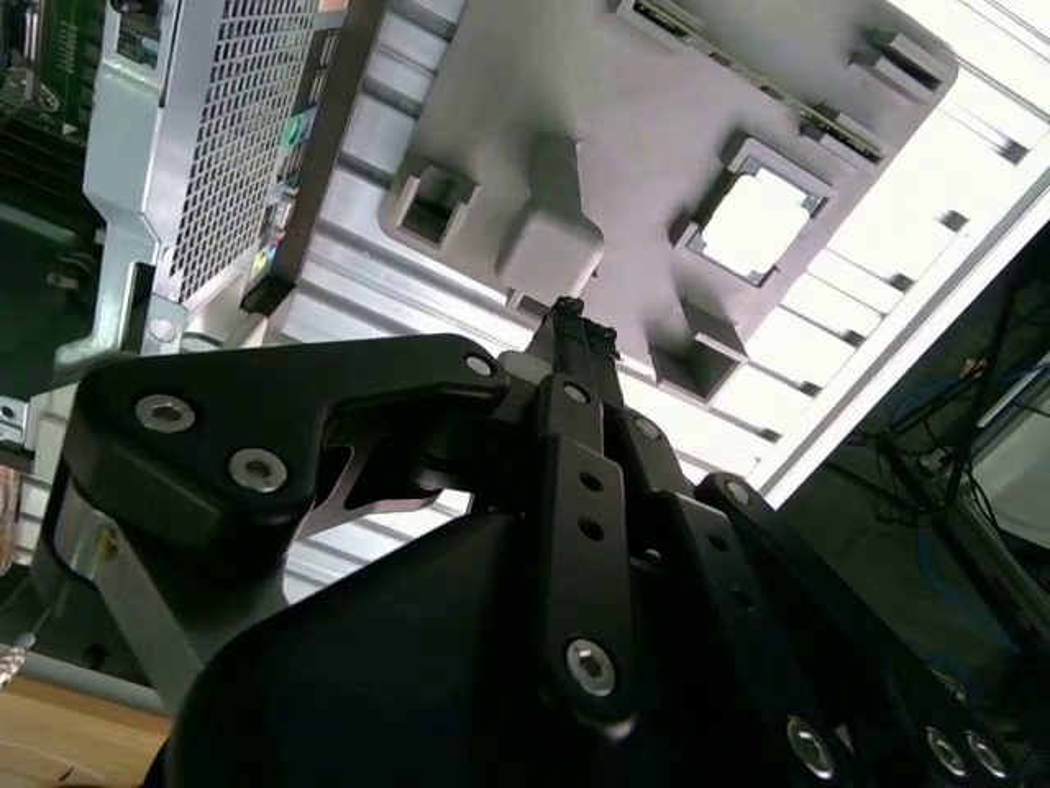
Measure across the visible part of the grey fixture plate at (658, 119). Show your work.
True span ≈ 21.6 cm
Edge pixels: (456, 32), (842, 219)
Span in the image = sqrt((842 - 456)^2 + (219 - 32)^2) = 429 px
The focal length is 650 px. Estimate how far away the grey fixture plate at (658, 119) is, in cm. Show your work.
Distance = focal length * true span / span in the image = 650 * 21.6 / 429 = 32.7 cm
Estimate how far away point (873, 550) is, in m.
1.571
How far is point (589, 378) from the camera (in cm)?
13.5
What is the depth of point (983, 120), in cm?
31.8
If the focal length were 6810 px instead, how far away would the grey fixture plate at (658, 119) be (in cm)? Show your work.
Distance = focal length * true span / span in the image = 6810 * 21.6 / 429 = 342.9 cm
